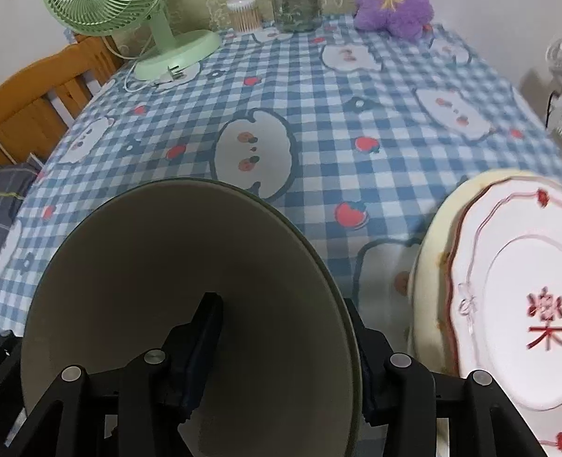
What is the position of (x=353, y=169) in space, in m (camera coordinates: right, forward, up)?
(0.060, 0.228, 0.048)

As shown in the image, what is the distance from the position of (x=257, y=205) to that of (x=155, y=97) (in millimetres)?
373

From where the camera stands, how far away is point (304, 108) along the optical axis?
0.283 meters

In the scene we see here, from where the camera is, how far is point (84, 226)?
9.7cm

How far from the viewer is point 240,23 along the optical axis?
0.417 meters

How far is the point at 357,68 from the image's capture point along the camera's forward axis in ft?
1.049

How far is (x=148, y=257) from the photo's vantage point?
0.112 metres

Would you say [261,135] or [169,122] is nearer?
[261,135]

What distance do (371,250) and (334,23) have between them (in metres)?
0.468

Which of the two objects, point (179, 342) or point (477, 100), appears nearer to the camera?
point (179, 342)

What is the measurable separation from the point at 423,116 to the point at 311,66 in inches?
6.54

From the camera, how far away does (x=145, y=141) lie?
0.980 ft

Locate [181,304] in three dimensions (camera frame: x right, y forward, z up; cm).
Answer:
(-4.4, 11.9, -3.3)

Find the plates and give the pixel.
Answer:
[537,308]

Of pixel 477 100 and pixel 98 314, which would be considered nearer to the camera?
pixel 98 314

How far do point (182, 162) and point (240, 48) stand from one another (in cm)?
27.2

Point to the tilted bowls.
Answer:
[187, 312]

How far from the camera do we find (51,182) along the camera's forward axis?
29.4 centimetres

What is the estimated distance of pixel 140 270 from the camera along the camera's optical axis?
0.113 meters
